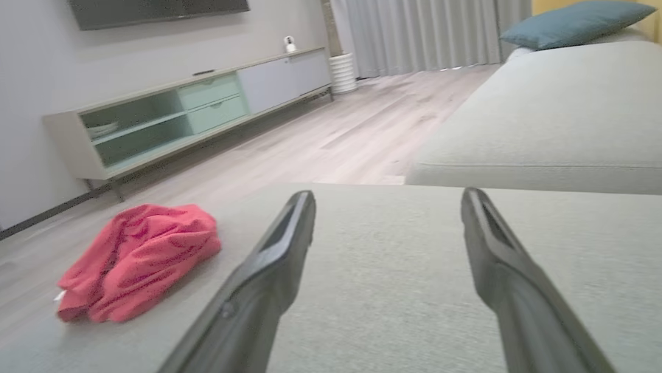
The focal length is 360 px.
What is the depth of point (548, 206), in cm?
37.7
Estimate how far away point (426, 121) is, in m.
2.120
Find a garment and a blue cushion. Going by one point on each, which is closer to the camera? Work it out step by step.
Garment: pixel (158, 239), depth ≈ 35.6 cm
Blue cushion: pixel (568, 26), depth ≈ 144.9 cm
Depths: 35.6 < 144.9
Answer: garment
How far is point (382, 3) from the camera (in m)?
3.846
